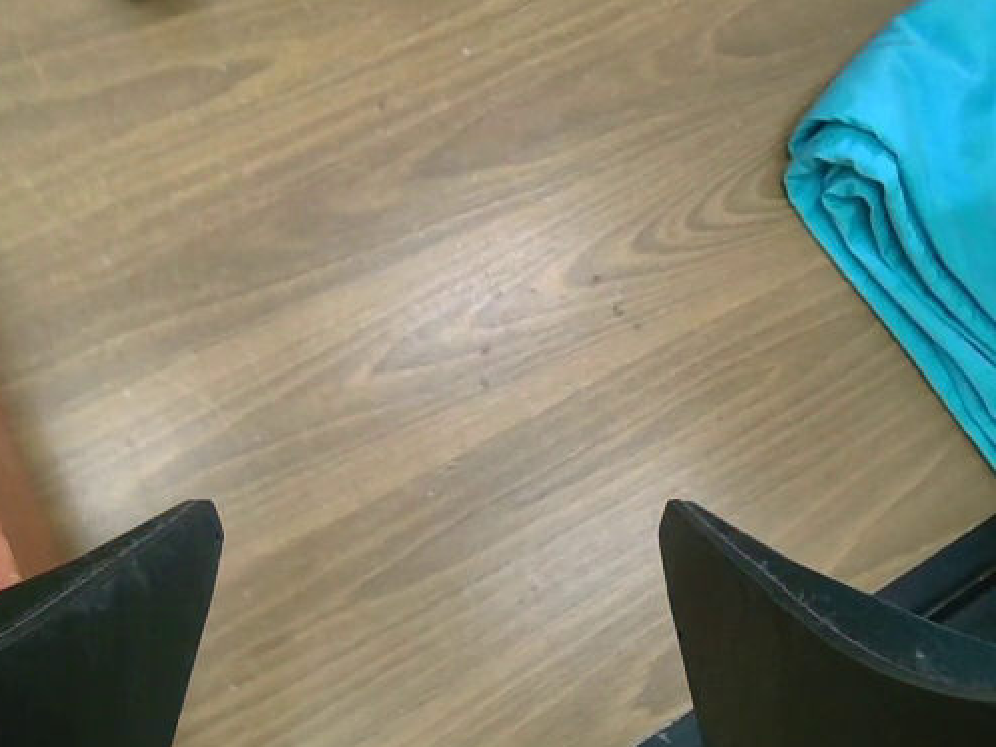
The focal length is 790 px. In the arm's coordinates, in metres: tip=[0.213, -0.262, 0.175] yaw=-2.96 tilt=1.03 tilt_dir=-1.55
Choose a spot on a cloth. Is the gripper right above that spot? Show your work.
Cloth: at (944, 175)
Going straight down, the gripper lands at: (349, 528)
Offset right in the picture ≈ 0.261 m
Offset up in the picture ≈ 0.157 m
Picture right, in the arm's axes = (cos(yaw), sin(yaw)) = (cos(-2.96), sin(-2.96)) = (-0.984, -0.181)
Picture up, in the arm's axes = (-sin(yaw), cos(yaw)) = (0.181, -0.984)
Move = offset right * picture right + offset up * picture up = 0.261 * (-0.984, -0.181) + 0.157 * (0.181, -0.984) = (-0.228, -0.202) m
Goal = tip + move = (0.213, -0.262) + (-0.228, -0.202) = (-0.015, -0.464) m
Length of the move = sqrt((-0.228)^2 + (-0.202)^2) = 0.305 m
Lined up (within 0.02 m)? 0.305 >= 0.02, so no
